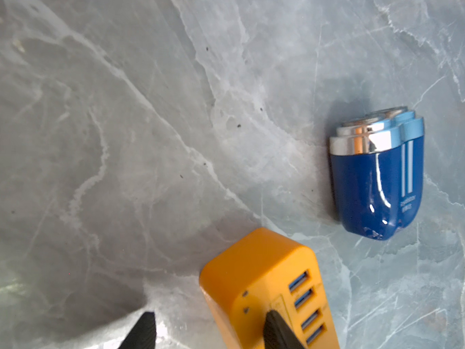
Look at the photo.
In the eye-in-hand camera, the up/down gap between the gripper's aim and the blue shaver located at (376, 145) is 55 millimeters up.
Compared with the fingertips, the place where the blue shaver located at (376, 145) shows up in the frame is higher.
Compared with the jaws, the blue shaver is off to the right.
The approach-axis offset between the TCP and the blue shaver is 55 millimeters.
